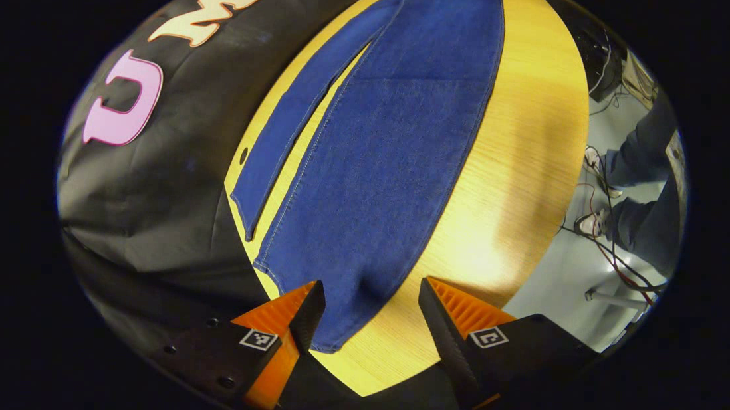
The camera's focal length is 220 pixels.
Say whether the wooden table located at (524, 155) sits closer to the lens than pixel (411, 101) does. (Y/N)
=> Y.
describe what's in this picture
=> A fisheye view of blue denim fabric lying on a light wooden table in front of a gripper with black and orange fingers, with black cloth and letter cutouts on the left and a person's legs and cables on the right.
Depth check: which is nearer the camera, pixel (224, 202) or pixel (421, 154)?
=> Pixel (421, 154).
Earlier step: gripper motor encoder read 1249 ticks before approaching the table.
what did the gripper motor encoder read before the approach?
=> 1249 ticks
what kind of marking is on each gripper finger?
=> black and white square tag
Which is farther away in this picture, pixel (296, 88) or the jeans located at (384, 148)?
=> Pixel (296, 88).
